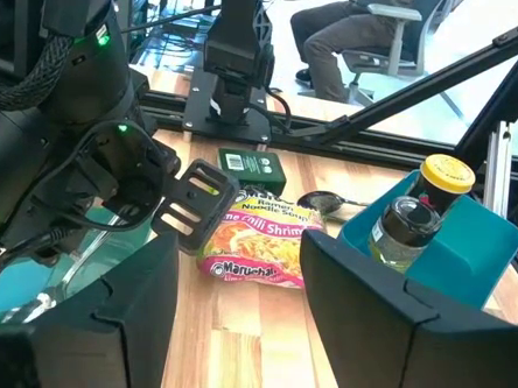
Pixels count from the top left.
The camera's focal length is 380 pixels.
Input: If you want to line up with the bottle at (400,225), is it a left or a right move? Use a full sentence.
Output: With the gripper as reference, the bottle at (400,225) sits to the right.
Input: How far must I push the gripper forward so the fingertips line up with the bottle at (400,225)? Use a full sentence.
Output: The approach depth from the fingertips to the bottle at (400,225) is about 0.191 m.
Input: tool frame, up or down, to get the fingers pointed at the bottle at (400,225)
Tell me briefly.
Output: You'd move down.
